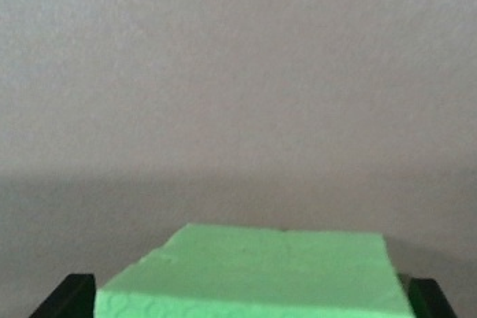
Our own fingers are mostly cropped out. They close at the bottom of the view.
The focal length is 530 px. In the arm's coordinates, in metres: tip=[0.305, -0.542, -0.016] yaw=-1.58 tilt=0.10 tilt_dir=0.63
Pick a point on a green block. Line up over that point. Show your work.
Green block: pixel (255, 299)
Where the gripper would land: (253, 305)
Gap right in the picture ≈ 0.009 m
Gap up in the picture ≈ 0.025 m
Picture right, in the arm's axes = (cos(yaw), sin(yaw)) = (cos(-1.58), sin(-1.58)) = (-0.009, -1.000)
Picture up, in the arm's axes = (-sin(yaw), cos(yaw)) = (1.000, -0.009)
Move = gap right × picture right + gap up × picture up = 0.009 × (-0.009, -1.000) + 0.025 × (1.000, -0.009) = (0.025, -0.009) m
New position = tip + move = (0.305, -0.542) + (0.025, -0.009) = (0.330, -0.551) m
Distance to move = √(0.025² + (-0.009)²) = 0.027 m
Lined up to begin with (within 0.02 m)? 0.027 ≥ 0.02, so no
